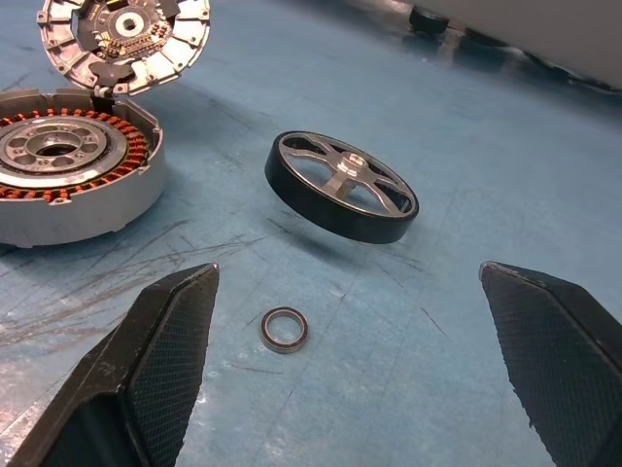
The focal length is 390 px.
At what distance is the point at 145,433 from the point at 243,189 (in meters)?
0.172

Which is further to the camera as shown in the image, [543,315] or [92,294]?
[92,294]

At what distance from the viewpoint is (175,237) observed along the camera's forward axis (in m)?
0.189

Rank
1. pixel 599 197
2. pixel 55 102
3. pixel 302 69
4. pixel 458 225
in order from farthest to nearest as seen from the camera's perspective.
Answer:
pixel 302 69 → pixel 599 197 → pixel 458 225 → pixel 55 102

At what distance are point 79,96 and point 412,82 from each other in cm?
29.4

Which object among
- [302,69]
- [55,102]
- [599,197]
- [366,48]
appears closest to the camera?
[55,102]

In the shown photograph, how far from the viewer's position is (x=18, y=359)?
13.7cm

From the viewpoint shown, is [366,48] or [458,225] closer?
[458,225]

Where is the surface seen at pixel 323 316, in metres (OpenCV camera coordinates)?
(0.007, 0.037, 0.174)

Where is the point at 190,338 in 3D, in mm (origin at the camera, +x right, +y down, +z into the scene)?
(-25, 22, 81)

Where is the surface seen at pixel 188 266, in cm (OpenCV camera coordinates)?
(-5.6, 1.5, 17.9)

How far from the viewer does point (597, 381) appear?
2.46 inches

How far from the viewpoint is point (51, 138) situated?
0.598ft

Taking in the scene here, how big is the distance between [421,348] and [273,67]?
275 mm

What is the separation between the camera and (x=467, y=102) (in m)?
0.367

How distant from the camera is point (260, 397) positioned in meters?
0.145

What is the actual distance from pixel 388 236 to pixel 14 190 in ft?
0.547

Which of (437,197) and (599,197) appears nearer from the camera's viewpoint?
(437,197)

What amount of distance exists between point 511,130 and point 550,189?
0.082 m

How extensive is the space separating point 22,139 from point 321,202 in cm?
14.1

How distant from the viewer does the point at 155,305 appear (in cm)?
7.3

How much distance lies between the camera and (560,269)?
226 mm

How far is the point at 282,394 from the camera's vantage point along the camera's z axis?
147 mm
